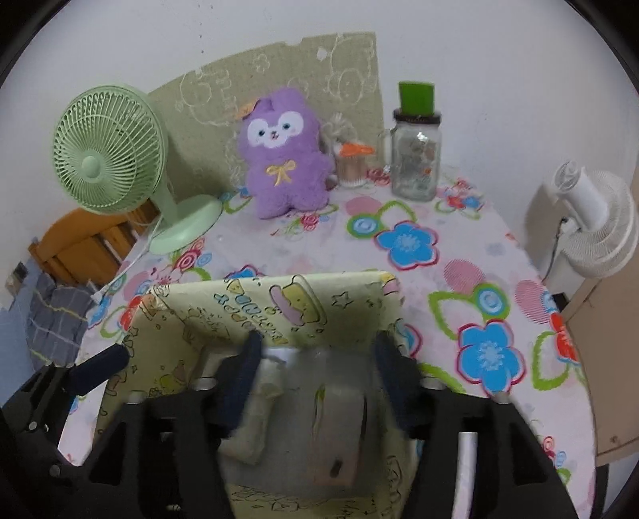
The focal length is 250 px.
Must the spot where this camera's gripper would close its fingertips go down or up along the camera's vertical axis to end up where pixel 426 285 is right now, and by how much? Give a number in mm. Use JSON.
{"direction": "up", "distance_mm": 23}

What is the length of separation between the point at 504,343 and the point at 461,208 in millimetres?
231

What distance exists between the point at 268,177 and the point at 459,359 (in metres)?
0.34

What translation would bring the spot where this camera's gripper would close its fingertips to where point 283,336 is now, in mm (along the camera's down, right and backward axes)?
(14, -29, -63)

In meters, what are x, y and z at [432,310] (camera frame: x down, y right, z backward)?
(0.038, 0.116, -0.227)

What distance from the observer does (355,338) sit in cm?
18.8

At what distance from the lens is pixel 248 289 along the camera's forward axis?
16.2cm

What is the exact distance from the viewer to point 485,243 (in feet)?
0.90

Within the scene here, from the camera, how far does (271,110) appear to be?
33.4 centimetres

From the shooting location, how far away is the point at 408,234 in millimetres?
308

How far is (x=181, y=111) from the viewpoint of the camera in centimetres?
35.3

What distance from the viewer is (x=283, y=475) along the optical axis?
0.461ft

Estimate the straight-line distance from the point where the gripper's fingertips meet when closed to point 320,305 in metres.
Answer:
0.04

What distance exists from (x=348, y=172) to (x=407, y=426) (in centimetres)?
39.4

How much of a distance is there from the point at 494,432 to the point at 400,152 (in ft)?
1.16

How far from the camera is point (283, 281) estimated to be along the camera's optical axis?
0.509ft

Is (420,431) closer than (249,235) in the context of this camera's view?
Yes

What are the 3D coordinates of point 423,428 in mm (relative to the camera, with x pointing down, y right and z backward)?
(49, 34, -62)

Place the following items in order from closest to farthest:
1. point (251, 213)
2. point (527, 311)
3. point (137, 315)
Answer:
point (137, 315), point (527, 311), point (251, 213)

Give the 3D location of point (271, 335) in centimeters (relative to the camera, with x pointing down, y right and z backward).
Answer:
(5.0, -3.7, -19.4)

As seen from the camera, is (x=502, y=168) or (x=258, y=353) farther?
(x=502, y=168)

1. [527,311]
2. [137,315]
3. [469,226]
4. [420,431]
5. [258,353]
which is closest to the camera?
[420,431]

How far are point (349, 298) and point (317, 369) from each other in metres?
0.08

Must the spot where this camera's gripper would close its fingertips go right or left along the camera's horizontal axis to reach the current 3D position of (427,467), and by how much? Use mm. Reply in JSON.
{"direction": "right", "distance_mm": 26}

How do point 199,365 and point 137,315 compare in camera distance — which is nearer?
point 137,315

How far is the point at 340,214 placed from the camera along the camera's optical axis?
0.36 metres

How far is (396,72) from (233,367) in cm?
48.1
